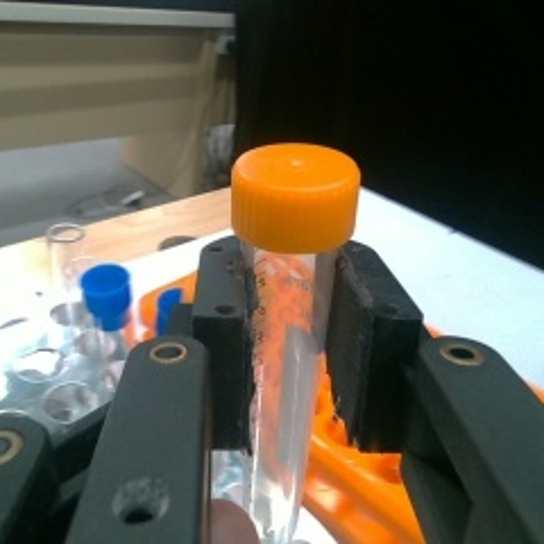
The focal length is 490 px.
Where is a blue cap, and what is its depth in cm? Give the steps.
Position in the image: (105, 279)
Edges: (106, 264), (106, 329)
Span in the image = 329 − 264 = 65 px
Actual span ≈ 2.2 cm
Depth = focal length × actual span ÷ span in the image = 490 × 2.2 ÷ 65 = 16.6 cm
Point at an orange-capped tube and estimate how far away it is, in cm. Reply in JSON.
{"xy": [295, 187], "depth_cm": 8.0}
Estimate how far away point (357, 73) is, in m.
1.25
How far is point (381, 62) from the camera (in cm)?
119.2
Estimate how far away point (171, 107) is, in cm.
171.0
